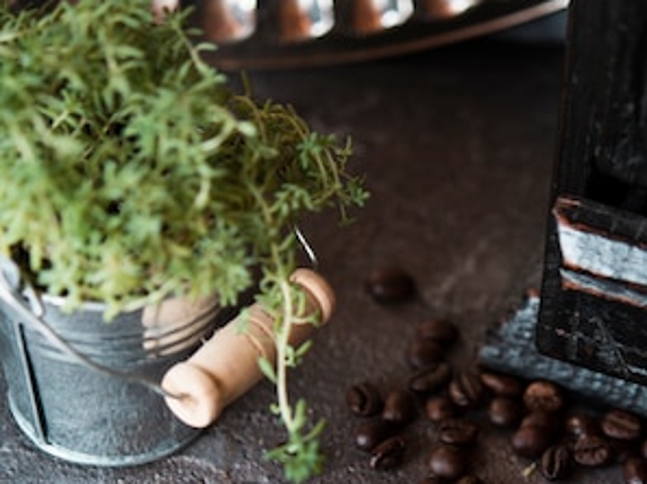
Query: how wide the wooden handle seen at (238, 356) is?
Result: I'd say 1.5 cm.
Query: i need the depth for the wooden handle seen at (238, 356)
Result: Roughly 62.9 cm.
